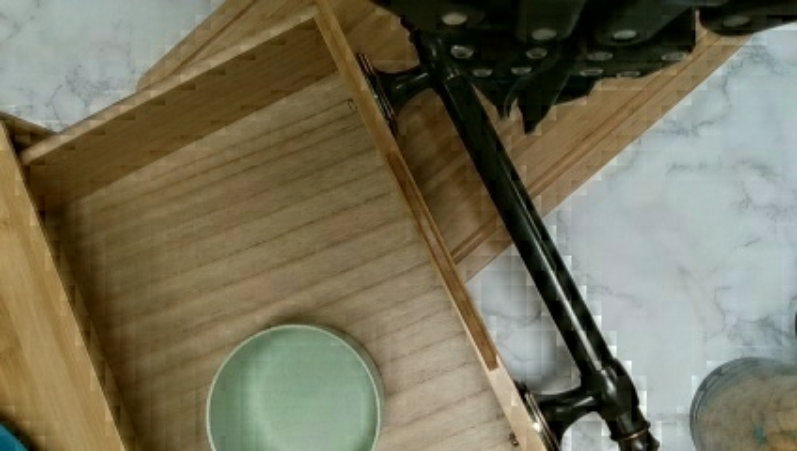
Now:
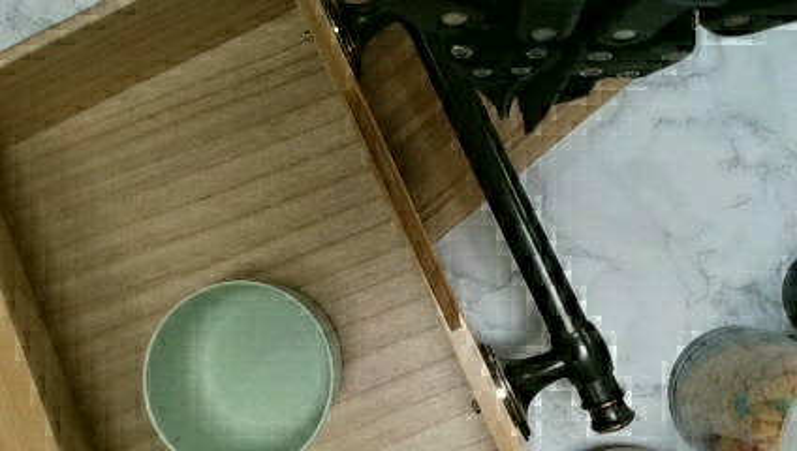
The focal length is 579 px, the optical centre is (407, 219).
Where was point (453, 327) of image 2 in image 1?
[492, 368]
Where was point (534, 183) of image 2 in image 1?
[557, 225]
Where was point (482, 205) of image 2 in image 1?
[511, 250]
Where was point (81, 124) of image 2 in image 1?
[140, 180]
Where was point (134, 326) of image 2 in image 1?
[190, 366]
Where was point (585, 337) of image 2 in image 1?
[613, 375]
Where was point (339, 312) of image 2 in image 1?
[379, 350]
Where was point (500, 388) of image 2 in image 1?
[536, 421]
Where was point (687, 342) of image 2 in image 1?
[705, 373]
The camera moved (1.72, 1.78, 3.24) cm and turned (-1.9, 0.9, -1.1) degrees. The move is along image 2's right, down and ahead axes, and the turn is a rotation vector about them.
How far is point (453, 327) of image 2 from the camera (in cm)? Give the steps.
Same point in image 1: (492, 368)
Lens distortion: small
Corrected for the turn = (492, 368) rotated by (1.9, -0.9, 1.1) degrees = (479, 349)
Shift in x = 479 - 453 = 26 px
Pixels from centre = 479 - 407 = 72 px
Depth = (focal length * move right - pixels from centre * move ahead) / shift = (579 * 1.72 - 72 * 3.24) / 26 = (995.88 - 233.28) / 26 = 762.6 / 26 = 29.3 cm
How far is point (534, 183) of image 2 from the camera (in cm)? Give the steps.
Same point in image 1: (557, 225)
Lens distortion: small
Corrected for the turn = (557, 225) rotated by (1.9, -0.9, 1.1) degrees = (547, 209)
Shift in y = 209 - 183 = 26 px
Pixels from centre = 209 - 219 = -10 px
Depth = (focal length * move down - pixels from centre * move ahead) / shift = (579 * 1.78 - (-10) * 3.24) / 26 = (1030.62 - (-32.4)) / 26 = 1063.02 / 26 = 40.9 cm
